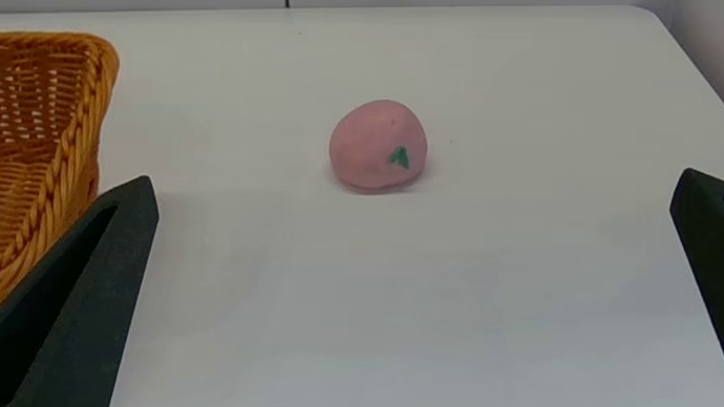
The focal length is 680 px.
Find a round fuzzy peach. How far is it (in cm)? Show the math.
Position in the image: (377, 144)
Opposite edges: (329, 159), (425, 136)
Size in the image = √((425 − 329)² + (159 − 136)²) = 99 px
Physical size ≈ 6.1 cm
Distance = focal length × physical size ÷ size in the image = 680 × 6.1 ÷ 99 = 41.9 cm
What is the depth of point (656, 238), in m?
0.384
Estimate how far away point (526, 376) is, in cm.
31.2
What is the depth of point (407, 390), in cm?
30.8
